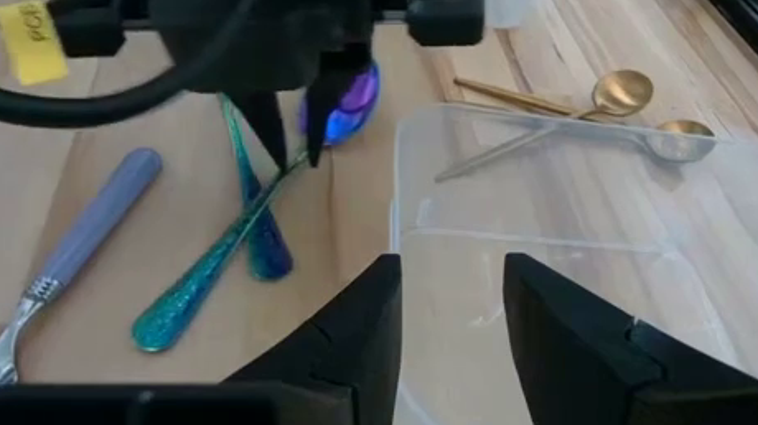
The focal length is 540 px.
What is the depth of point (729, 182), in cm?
35.6
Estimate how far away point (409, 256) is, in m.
0.28
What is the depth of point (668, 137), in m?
0.38
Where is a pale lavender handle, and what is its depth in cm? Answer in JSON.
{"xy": [137, 170], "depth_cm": 27.2}
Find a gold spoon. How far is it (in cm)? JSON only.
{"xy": [623, 89], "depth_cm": 37.4}
